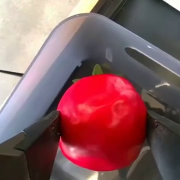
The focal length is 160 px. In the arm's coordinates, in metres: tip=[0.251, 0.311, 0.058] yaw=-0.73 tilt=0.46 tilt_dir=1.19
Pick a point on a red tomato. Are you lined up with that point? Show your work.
Red tomato: pixel (103, 120)
Going straight down, the gripper lands at: (104, 119)
Error right in the picture ≈ 0.001 m
Error up in the picture ≈ 0.001 m
Picture right, in the arm's axes = (cos(yaw), sin(yaw)) = (cos(-0.73), sin(-0.73)) = (0.745, -0.667)
Picture up, in the arm's axes = (-sin(yaw), cos(yaw)) = (0.667, 0.745)
Move = error right × picture right + error up × picture up = 0.001 × (0.745, -0.667) + 0.001 × (0.667, 0.745) = (0.001, 0.000) m
Goal = tip + move = (0.251, 0.311) + (0.001, 0.000) = (0.252, 0.311) m
Length of the move = √(0.001² + 0.000²) = 0.001 m
Lined up (within 0.02 m)? 0.001 < 0.02, so yes
